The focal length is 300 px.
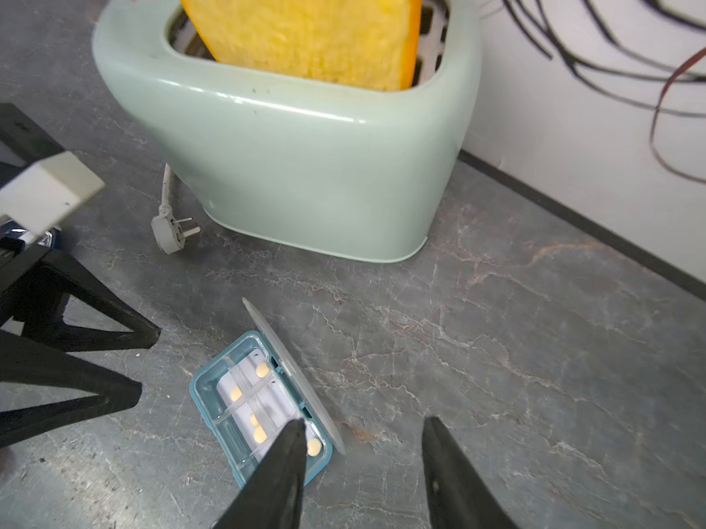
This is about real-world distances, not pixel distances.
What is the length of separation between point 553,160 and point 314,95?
0.273m

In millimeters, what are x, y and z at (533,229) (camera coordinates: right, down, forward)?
(185, -34, 297)

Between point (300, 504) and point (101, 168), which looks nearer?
point (300, 504)

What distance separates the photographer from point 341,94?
0.483ft

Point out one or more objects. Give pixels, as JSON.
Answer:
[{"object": "clear-blue pillbox", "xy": [245, 403]}]

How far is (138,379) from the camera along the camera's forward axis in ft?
0.851

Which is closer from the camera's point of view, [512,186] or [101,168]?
[512,186]

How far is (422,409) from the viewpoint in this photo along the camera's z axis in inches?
9.51

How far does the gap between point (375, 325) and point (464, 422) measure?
0.102 metres

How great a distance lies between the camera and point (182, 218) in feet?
1.034

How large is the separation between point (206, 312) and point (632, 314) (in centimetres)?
39.2

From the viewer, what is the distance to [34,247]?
190 mm

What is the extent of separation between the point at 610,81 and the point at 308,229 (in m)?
0.267

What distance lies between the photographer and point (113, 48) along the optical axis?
0.537ft

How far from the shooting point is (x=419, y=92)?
0.147 metres

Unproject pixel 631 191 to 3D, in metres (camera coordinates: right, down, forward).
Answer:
(0.265, -0.065, 0.271)

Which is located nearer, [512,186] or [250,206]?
[250,206]

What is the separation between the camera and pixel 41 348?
15.8cm
